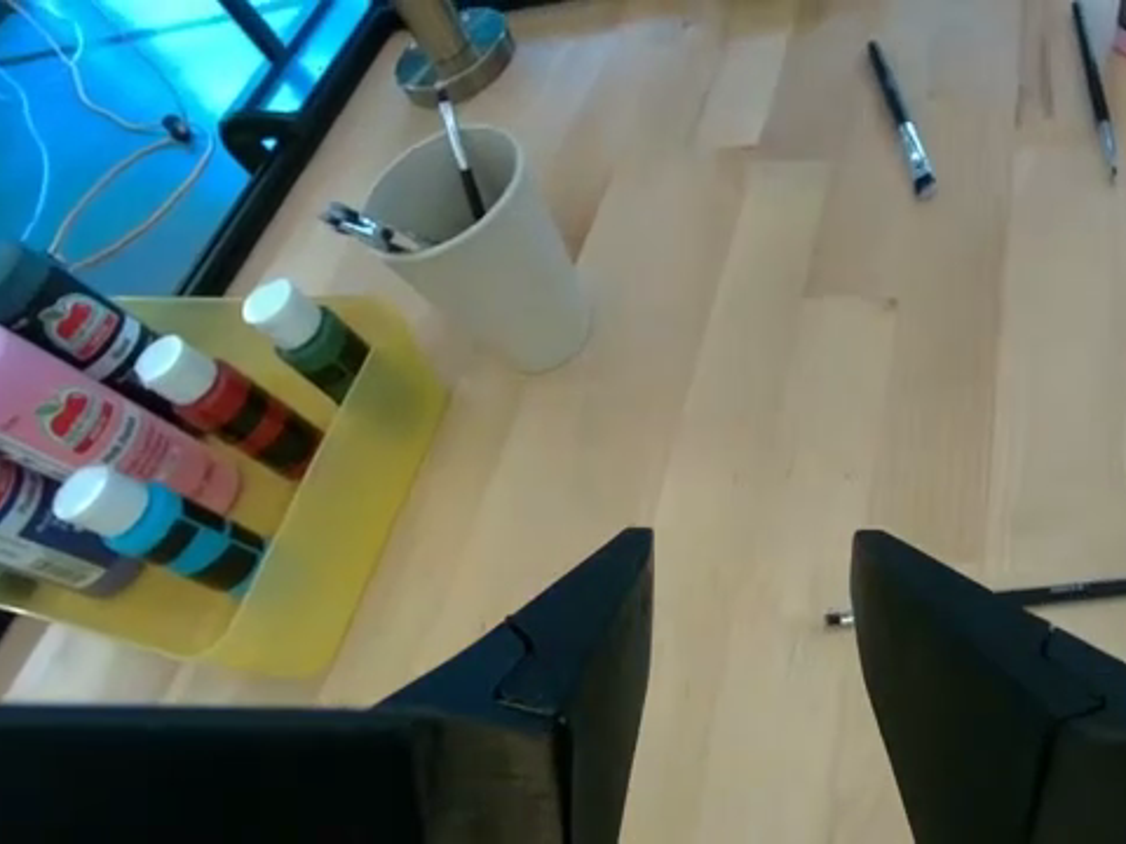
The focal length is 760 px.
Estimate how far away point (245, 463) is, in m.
0.445
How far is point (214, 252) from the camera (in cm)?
54.5
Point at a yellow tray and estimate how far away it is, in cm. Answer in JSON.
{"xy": [282, 535], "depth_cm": 32.0}
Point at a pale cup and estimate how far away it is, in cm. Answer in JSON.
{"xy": [486, 235], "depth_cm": 32.0}
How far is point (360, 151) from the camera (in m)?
0.591
